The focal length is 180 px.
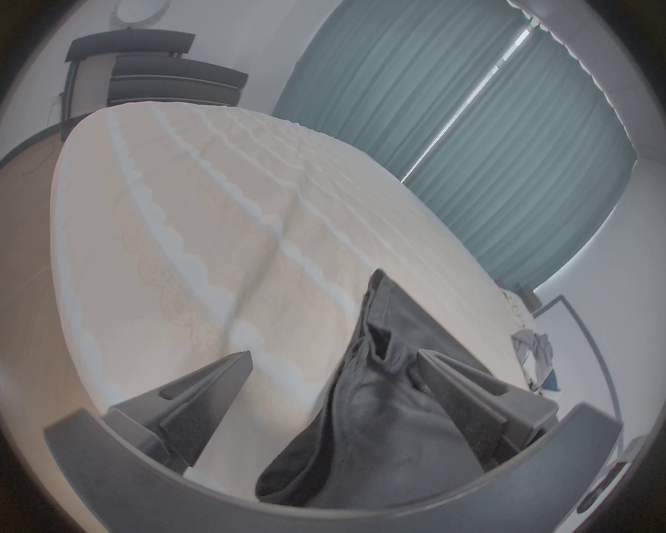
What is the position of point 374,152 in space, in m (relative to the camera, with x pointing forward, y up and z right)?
(1.429, 1.023, 0.378)

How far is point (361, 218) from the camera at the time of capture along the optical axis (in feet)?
0.903

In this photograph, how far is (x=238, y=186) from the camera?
161mm

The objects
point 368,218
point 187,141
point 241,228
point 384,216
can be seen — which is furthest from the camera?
point 384,216

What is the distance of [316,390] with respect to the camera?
9.2 centimetres

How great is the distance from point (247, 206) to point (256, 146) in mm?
179

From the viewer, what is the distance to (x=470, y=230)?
1331 mm

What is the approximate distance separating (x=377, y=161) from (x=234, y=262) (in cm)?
170.9

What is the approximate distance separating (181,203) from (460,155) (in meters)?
1.753

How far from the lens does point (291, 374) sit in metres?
0.091

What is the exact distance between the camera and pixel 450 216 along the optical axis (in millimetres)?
1370

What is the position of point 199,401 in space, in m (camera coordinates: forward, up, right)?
(0.046, -0.049, -0.048)

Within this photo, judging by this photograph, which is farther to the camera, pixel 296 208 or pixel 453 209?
pixel 453 209

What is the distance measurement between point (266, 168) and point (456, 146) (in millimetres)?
1633

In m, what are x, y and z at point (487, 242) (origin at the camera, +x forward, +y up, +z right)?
(1.290, 0.216, 1.395)

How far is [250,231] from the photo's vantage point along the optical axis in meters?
0.132

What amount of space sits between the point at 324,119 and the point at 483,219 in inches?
68.34

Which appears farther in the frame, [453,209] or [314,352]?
[453,209]

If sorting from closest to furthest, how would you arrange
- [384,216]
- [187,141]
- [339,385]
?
[339,385] → [187,141] → [384,216]

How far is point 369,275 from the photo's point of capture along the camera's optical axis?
19.5 cm

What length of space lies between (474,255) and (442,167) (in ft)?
2.759

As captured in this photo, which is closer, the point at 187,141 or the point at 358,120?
the point at 187,141

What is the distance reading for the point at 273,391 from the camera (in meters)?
0.079
